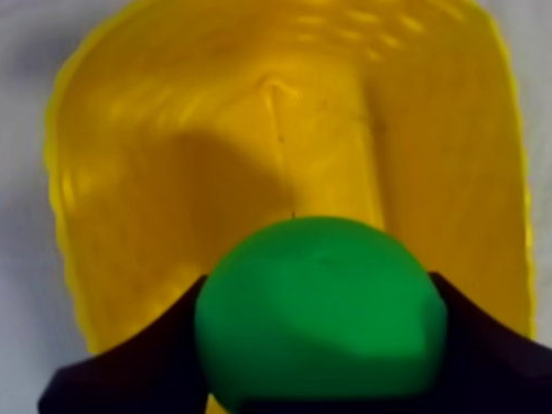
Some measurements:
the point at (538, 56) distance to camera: 25.4 cm.
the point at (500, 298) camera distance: 17.2 cm.
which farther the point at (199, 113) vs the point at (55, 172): The point at (199, 113).
